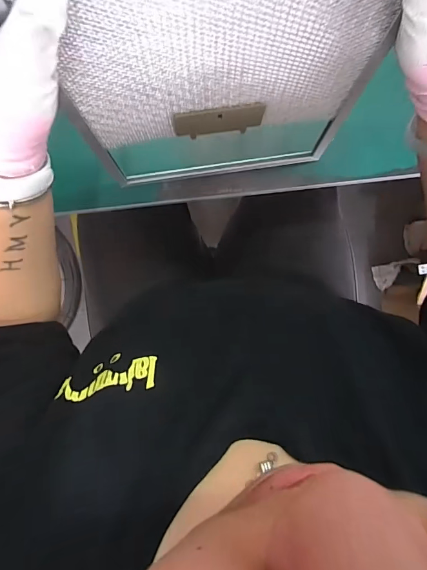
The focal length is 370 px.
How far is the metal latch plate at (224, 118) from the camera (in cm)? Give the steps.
Endpoints: (172, 127), (264, 115)
Physical span ≈ 8.9 cm
Span in the image = √((264 − 172)² + (127 − 115)²) = 93 px
Distance = focal length × physical span / span in the image = 370 × 8.9 / 93 = 35.4 cm
